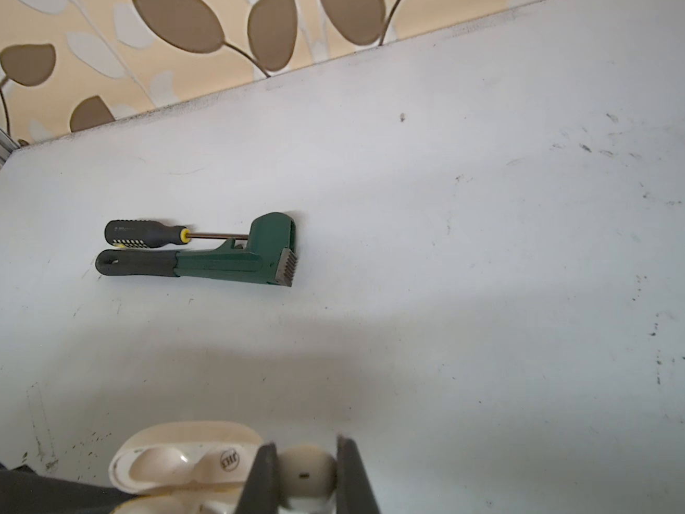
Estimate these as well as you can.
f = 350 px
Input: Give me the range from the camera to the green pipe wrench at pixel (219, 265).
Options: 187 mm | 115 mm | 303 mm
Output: 303 mm
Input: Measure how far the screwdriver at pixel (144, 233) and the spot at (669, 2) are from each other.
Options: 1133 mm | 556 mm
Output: 556 mm
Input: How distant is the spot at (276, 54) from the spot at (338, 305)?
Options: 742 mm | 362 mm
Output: 362 mm
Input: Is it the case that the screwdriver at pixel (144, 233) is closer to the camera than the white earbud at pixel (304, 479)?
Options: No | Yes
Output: No
